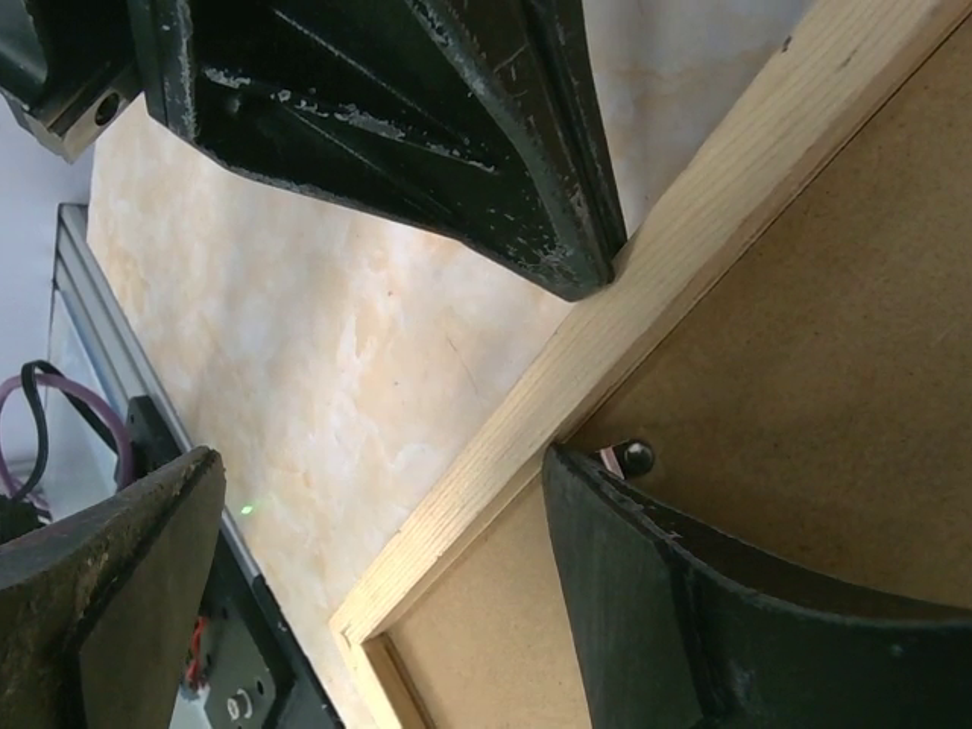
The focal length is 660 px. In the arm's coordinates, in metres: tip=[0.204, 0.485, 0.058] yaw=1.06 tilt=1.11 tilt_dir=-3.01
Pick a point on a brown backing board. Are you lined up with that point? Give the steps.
Brown backing board: pixel (833, 403)
Spot straight below the gripper: (455, 448)
Gap right in the image ≈ 0.079 m
Gap up in the image ≈ 0.018 m
Image right, in the arm's axes = (cos(yaw), sin(yaw)) = (cos(1.06), sin(1.06)) = (0.489, 0.872)
Image up, in the arm's axes = (-sin(yaw), cos(yaw)) = (-0.872, 0.489)
Move = gap right * image right + gap up * image up = 0.079 * (0.489, 0.872) + 0.018 * (-0.872, 0.489) = (0.023, 0.078) m
New position = tip + move = (0.204, 0.485) + (0.023, 0.078) = (0.227, 0.563) m
Length of the move = sqrt(0.023^2 + 0.078^2) = 0.081 m
Lined up (within 0.02 m)? 0.081 >= 0.02, so no
